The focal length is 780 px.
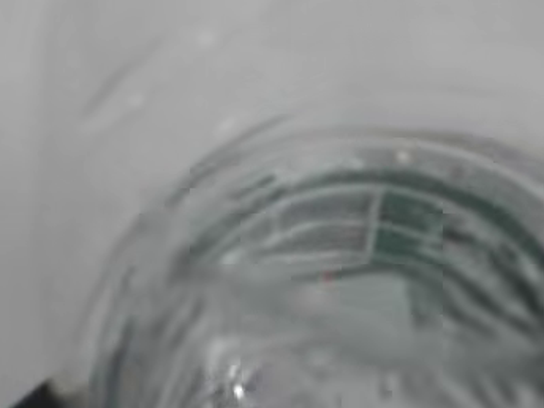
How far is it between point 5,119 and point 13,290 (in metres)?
0.069

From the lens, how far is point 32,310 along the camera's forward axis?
0.667 ft

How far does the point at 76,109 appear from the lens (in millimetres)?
257

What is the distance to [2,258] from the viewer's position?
0.214m

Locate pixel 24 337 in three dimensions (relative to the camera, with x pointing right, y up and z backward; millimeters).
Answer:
(-58, -31, -198)

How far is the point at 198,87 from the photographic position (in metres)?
0.264

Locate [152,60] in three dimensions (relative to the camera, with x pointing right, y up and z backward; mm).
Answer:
(-42, 50, -272)

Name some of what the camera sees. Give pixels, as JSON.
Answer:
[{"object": "blurred clear bottle", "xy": [421, 280]}]

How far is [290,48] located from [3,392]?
0.147m

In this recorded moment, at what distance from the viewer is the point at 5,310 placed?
20.3 centimetres

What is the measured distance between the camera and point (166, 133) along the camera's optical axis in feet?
0.823

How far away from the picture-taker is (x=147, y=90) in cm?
26.3

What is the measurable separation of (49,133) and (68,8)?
70mm

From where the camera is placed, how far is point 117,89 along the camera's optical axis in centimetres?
26.3
